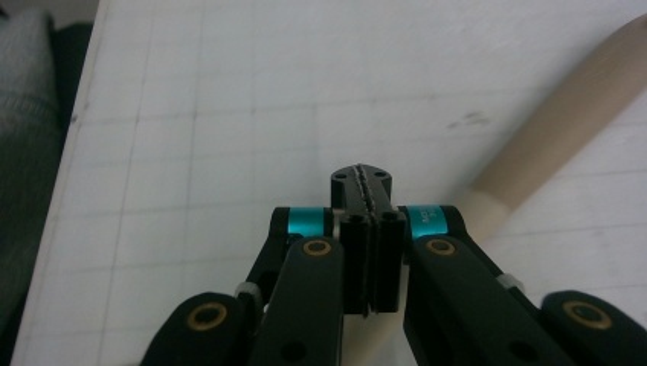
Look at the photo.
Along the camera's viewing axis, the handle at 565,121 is 12.4 centimeters out.
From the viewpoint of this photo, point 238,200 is 11.9 centimeters away.
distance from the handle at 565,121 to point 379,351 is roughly 10.8 centimeters
